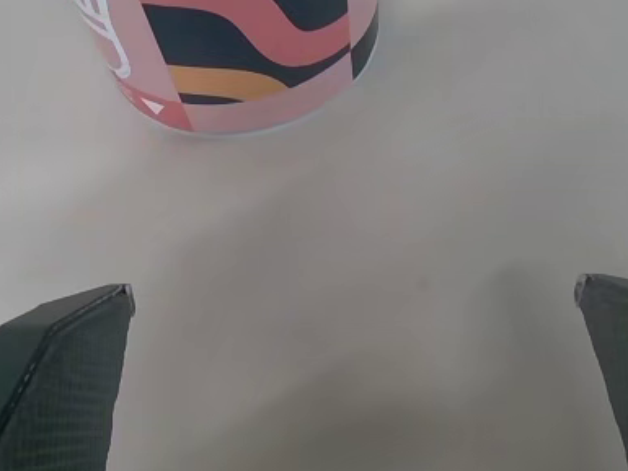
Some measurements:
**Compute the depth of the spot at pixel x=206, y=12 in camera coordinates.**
12.8 cm

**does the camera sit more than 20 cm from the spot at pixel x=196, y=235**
no

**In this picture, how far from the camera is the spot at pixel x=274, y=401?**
12.4 cm

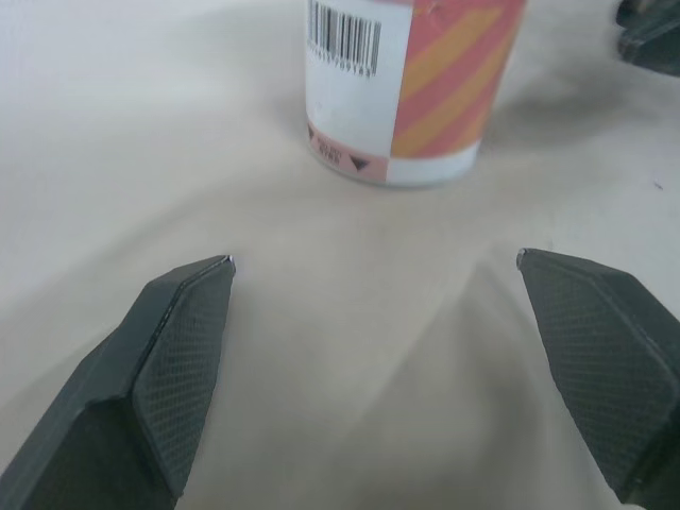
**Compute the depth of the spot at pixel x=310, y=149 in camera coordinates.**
16.2 cm

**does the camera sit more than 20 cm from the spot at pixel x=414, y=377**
no

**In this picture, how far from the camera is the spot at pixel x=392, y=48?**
11.2 cm

